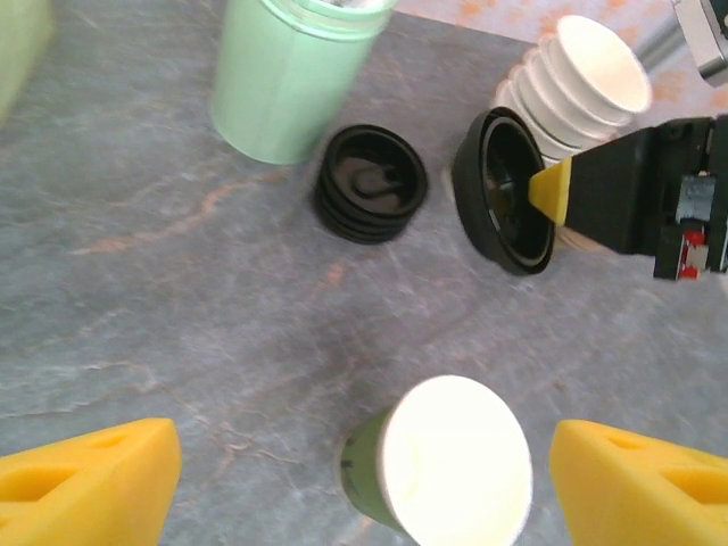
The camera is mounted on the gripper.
Left or right: where is the black lid at (506, 188) relative to the jaws?
Answer: Right.
How far forward until the jaws are level with the green mug at (290, 74) in metres?
Answer: 0.260 metres.
Camera distance of the black lid at (506, 188) in metres?
Answer: 0.265 metres.
The green mug at (290, 74) sits on which side of the fingers, left or right?
Answer: Left.
